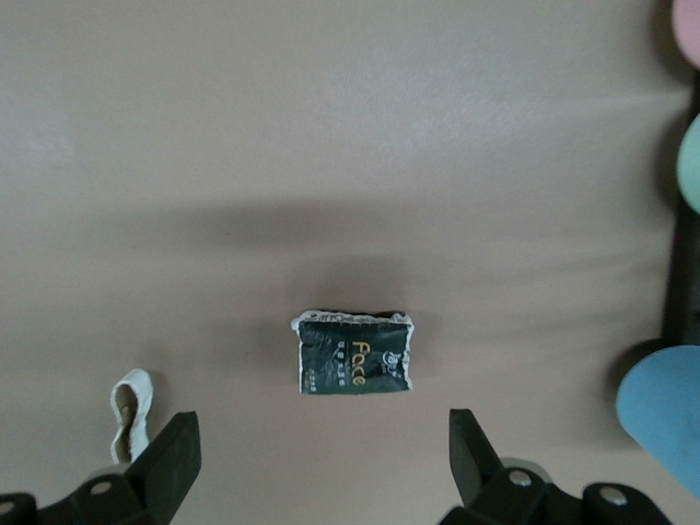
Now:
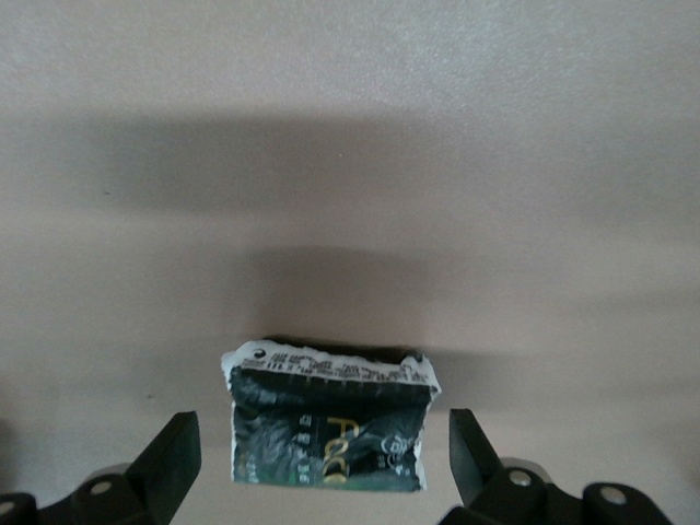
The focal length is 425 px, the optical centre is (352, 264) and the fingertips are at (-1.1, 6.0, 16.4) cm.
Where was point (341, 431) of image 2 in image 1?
[360, 349]
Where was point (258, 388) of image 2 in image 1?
[314, 330]
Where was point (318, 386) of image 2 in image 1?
[347, 327]
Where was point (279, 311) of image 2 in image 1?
[322, 294]
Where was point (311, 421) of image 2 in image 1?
[344, 344]
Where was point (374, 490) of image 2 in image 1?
[381, 390]
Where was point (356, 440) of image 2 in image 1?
[368, 355]
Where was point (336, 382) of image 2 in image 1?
[356, 324]
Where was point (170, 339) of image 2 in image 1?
[261, 315]
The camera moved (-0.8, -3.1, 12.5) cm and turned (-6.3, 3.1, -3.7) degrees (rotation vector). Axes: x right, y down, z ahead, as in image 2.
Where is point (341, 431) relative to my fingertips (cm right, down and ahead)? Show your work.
Match in image 1: (360, 349)
Lens distortion: small
With the camera's turn undone = (360, 349) rotated by (6.3, -3.1, 3.7) degrees = (333, 301)
Parallax in y = 301 - 431 = -130 px
Pixels from centre = 301 - 264 = 37 px
Depth = (focal length * move down - pixels from centre * move ahead) / parallax = (425 * (-3.1) - 37 * 12.5) / (-130) = (-1317.5 - 462.5) / (-130) = -1780 / (-130) = 13.7 cm
Right of the camera = (x - centre x) * depth / focal length = (341 - 352) * 13.7 / 425 = -0.4 cm
Down from the camera = (y - centre y) * depth / focal length = (431 - 264) * 13.7 / 425 = 5.4 cm
Offset = (right, down, depth) - fingertips = (-0.4, 5.4, 13.7) - (-1.1, 6.0, 16.4) = (0.7, -0.6, -2.7) cm
Between the fingers? maybe
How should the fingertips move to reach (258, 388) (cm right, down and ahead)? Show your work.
Match in image 1: (314, 330)
Lens distortion: small
With the camera's turn undone = (314, 330) rotated by (6.3, -3.1, 3.7) degrees = (289, 280)
Parallax in y = 280 - 388 = -108 px
Pixels from centre = 280 - 264 = 16 px
Depth = (focal length * move down - pixels from centre * move ahead) / parallax = (425 * (-3.1) - 16 * 12.5) / (-108) = (-1317.5 - 200) / (-108) = -1517.5 / (-108) = 14.1 cm
Right of the camera = (x - centre x) * depth / focal length = (258 - 352) * 14.1 / 425 = -3.1 cm
Down from the camera = (y - centre y) * depth / focal length = (388 - 264) * 14.1 / 425 = 4.1 cm
Offset = (right, down, depth) - fingertips = (-3.1, 4.1, 14.1) - (-1.1, 6.0, 16.4) = (-2.0, -1.9, -2.3) cm
Between the fingers? no
